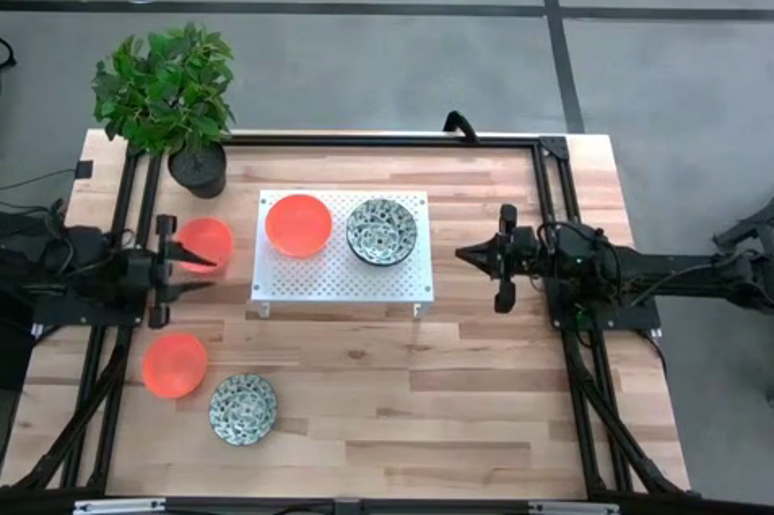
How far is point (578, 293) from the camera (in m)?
0.928
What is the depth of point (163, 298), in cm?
81.7
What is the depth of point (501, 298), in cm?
84.2
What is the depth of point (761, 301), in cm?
80.0
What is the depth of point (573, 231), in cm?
80.5
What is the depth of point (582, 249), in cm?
79.1
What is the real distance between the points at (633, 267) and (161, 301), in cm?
76.1
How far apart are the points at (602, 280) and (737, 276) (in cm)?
19.0
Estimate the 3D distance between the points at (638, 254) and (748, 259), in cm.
15.2
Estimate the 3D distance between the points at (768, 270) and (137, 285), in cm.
98.3
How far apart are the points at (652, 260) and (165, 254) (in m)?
0.791
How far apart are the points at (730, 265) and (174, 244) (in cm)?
86.6
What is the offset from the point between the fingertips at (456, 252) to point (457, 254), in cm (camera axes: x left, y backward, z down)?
-0.2, 0.6, 0.3
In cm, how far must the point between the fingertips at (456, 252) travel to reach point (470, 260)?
2.9
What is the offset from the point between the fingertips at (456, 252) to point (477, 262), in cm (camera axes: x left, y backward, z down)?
-3.5, 1.0, 1.7
